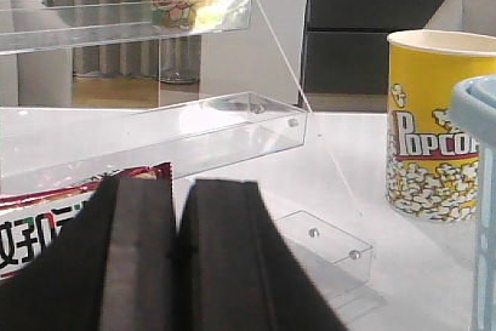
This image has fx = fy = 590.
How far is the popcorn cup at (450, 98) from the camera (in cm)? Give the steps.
True size ≈ 19.8 cm
Opposite edges: (441, 221), (455, 31)
Size in pixels = √((455 − 441)² + (221 − 31)²) = 191 px
Distance = focal length × true size / size in pixels = 590 × 19.8 / 191 = 61.2 cm
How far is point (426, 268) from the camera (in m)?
0.517
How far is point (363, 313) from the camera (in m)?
0.455
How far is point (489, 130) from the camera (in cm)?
32.4
